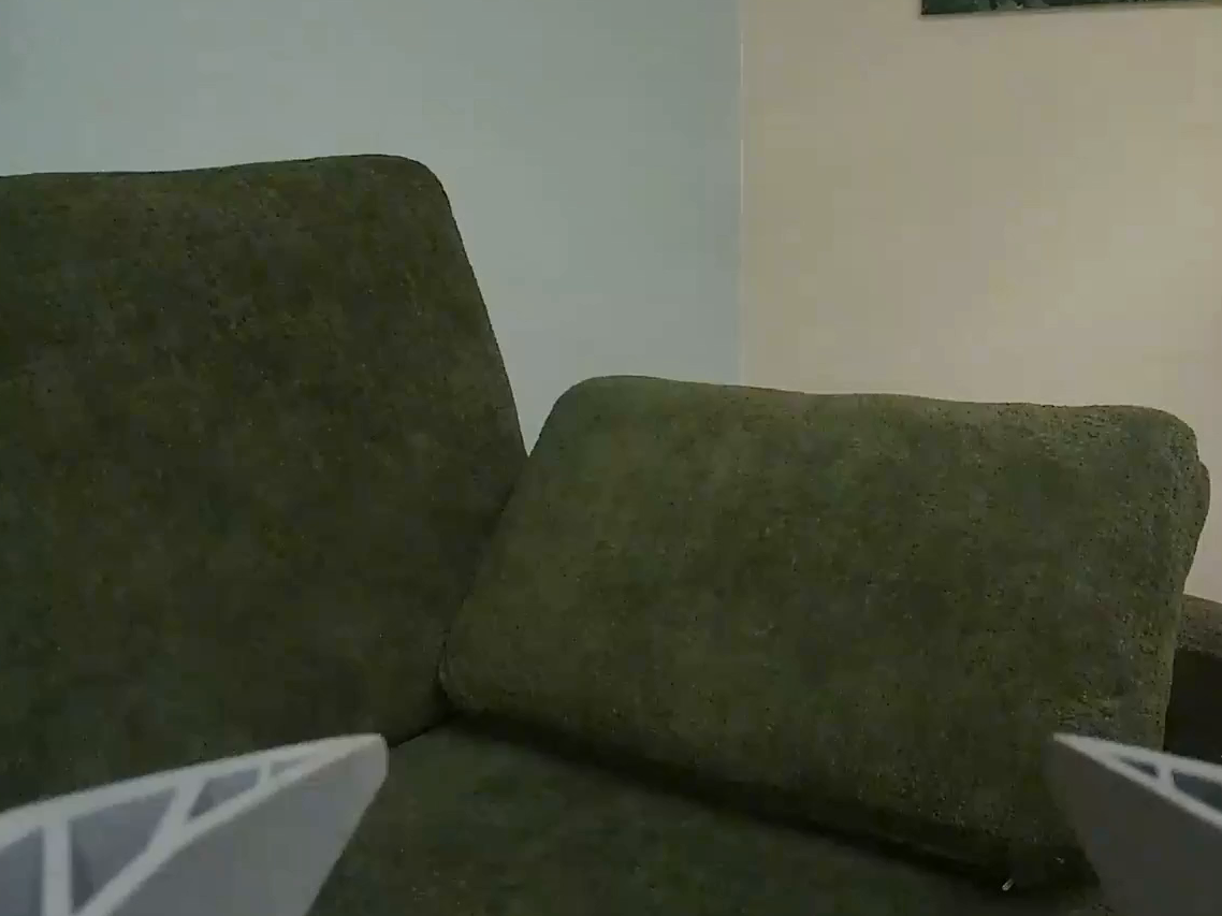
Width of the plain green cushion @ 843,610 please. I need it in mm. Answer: The plain green cushion @ 843,610: about 260 millimeters.
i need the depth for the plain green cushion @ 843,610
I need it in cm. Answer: I'd say 59.4 centimeters.
